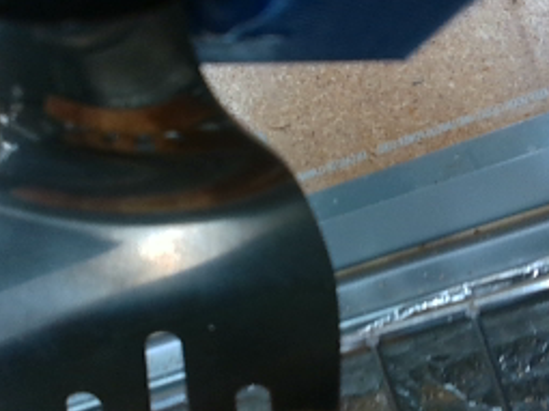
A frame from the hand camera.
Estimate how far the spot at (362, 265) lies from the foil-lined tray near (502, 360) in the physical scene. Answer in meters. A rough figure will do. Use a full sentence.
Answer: In the real scene, the foil-lined tray near (502, 360) and the spot at (362, 265) are separated by 0.04 meters, point to point.
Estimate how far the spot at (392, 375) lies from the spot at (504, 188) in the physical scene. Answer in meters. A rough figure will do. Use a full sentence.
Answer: In the real scene, the spot at (504, 188) and the spot at (392, 375) are separated by 0.06 meters, point to point.
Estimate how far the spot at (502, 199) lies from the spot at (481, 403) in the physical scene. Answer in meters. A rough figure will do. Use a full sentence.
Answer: In the real scene, the spot at (481, 403) and the spot at (502, 199) are separated by 0.05 meters, point to point.
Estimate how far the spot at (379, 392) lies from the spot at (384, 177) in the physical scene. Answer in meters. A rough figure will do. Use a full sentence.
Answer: In the real scene, the spot at (384, 177) and the spot at (379, 392) are separated by 0.06 meters, point to point.
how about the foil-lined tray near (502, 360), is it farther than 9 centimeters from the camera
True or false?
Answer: true
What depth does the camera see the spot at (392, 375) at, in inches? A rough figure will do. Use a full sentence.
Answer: In camera coordinates, the spot at (392, 375) has a depth of 7 inches.
